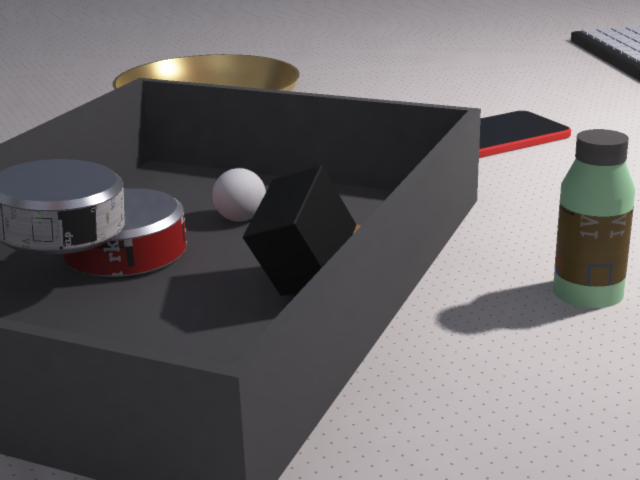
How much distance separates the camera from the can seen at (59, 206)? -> 60.0 centimeters.
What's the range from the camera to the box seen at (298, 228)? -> 59.2 centimeters.
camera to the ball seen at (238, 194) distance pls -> 72.5 centimeters.
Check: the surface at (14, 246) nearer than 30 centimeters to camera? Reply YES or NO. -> NO.
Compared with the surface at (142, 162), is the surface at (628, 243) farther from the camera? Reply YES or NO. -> NO.
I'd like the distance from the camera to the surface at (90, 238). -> 61.6 centimeters.
